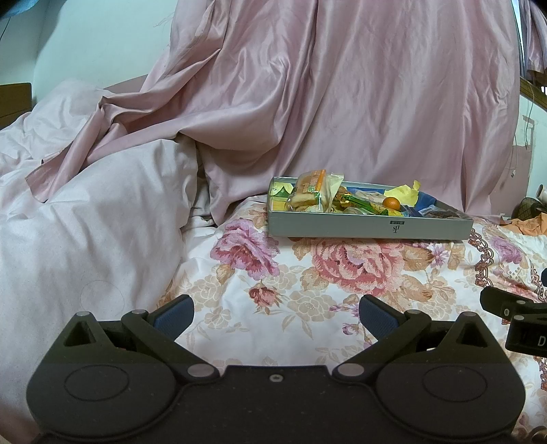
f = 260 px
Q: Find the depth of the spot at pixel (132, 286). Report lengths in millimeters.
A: Approximately 221 millimeters.
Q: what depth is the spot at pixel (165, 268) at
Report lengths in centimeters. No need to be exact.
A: It's roughly 29 centimeters from the lens.
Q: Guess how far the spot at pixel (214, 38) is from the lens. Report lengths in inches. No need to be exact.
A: The depth is 16 inches.
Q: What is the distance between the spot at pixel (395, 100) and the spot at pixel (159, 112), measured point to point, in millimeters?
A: About 565 millimeters, straight-line.
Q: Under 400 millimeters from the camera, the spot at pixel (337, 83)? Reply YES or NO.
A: NO
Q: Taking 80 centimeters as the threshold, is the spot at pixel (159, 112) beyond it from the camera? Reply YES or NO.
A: NO
